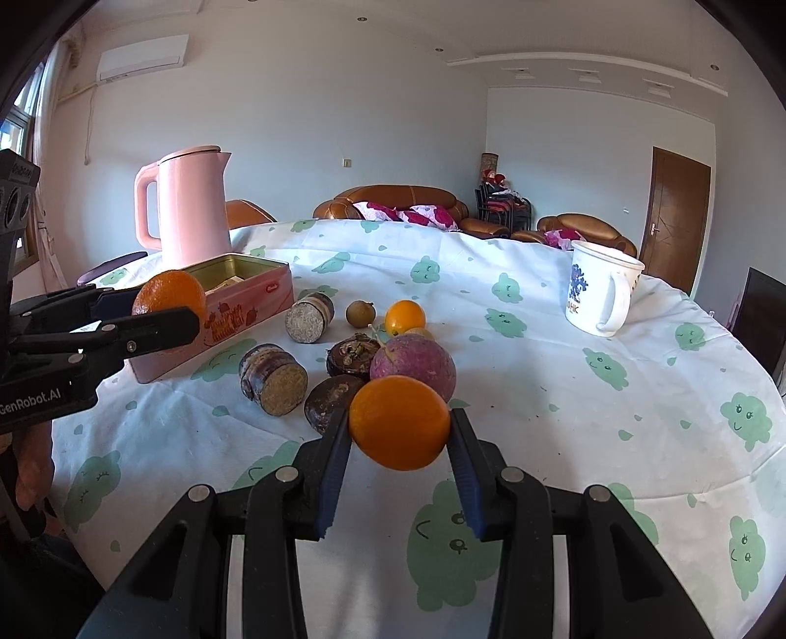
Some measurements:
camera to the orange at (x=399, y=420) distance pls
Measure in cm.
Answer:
10.0
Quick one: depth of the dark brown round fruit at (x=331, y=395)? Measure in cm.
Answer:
16.5
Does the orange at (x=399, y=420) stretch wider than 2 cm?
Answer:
Yes.
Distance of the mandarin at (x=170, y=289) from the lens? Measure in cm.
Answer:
11.8
